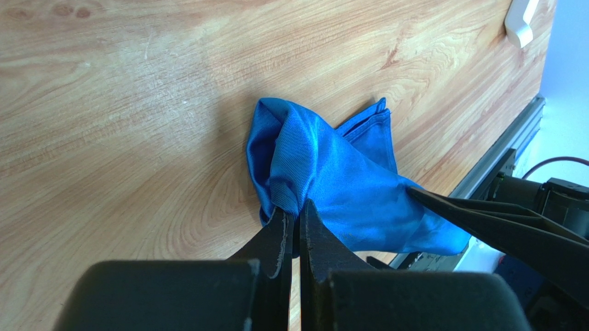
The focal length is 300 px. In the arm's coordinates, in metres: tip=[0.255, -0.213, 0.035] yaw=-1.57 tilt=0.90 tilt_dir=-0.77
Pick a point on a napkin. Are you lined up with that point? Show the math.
Napkin: at (325, 173)
Going straight down, the gripper lands at: (262, 190)
Error right in the picture ≈ 0.024 m
Error up in the picture ≈ 0.012 m
Picture right, in the arm's axes = (cos(yaw), sin(yaw)) = (cos(-1.57), sin(-1.57)) = (0.001, -1.000)
Picture up, in the arm's axes = (-sin(yaw), cos(yaw)) = (1.000, 0.001)
Move = error right × picture right + error up × picture up = 0.024 × (0.001, -1.000) + 0.012 × (1.000, 0.001) = (0.012, -0.024) m
Target = tip + move = (0.255, -0.213) + (0.012, -0.024) = (0.267, -0.237) m
Distance to move = √(0.012² + (-0.024)²) = 0.027 m
Lined up (within 0.02 m)? 0.027 ≥ 0.02, so no
